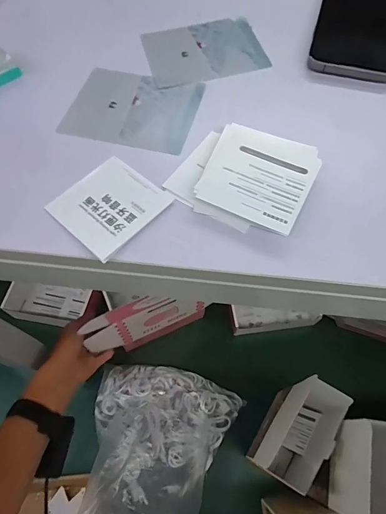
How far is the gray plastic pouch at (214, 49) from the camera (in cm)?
33.2
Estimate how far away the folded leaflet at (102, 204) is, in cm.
25.3
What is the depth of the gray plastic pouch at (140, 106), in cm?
29.7
